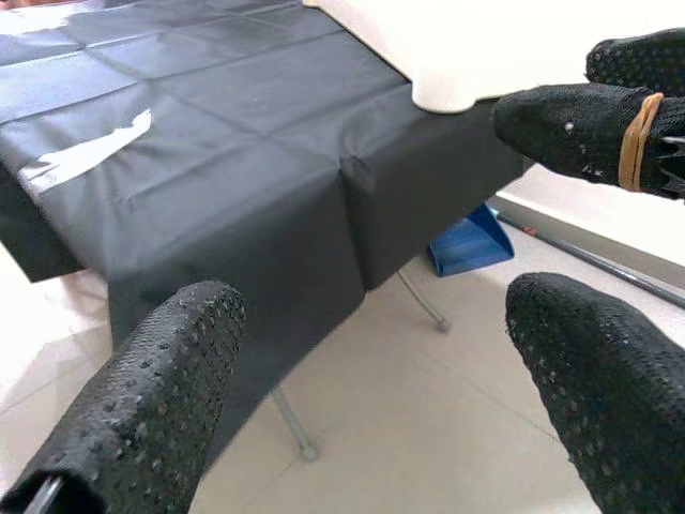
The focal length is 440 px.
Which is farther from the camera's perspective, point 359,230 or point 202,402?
point 359,230

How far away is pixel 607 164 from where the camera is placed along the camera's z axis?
0.386 ft

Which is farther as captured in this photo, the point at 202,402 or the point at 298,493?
the point at 298,493

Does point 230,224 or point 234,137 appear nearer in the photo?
point 230,224

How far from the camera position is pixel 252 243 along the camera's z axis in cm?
28.4

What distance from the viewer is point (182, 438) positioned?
0.07 metres

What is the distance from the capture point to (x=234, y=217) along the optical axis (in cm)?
29.8

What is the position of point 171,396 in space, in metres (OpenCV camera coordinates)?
(-0.026, 0.022, 0.064)

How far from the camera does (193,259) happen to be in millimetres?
266

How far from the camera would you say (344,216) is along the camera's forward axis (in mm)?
325

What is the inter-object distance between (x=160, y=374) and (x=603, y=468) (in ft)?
0.23

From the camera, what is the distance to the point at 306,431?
0.91 m

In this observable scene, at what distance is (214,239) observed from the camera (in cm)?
28.0

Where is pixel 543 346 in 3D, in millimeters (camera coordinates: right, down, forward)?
(40, 20, 86)

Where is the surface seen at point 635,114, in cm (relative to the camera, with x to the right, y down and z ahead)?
(7.3, -3.4, 10.7)

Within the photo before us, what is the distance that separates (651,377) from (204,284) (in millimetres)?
81

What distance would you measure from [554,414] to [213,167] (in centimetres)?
31.9

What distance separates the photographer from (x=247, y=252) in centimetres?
28.3

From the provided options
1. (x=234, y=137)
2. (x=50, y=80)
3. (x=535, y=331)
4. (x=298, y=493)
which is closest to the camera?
(x=535, y=331)

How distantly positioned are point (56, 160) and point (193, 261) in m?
0.20

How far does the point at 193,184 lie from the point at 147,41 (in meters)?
0.42

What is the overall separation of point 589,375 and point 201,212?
0.27 m

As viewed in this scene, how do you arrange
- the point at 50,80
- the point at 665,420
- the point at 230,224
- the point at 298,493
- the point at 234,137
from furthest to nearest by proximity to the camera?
the point at 298,493 → the point at 50,80 → the point at 234,137 → the point at 230,224 → the point at 665,420
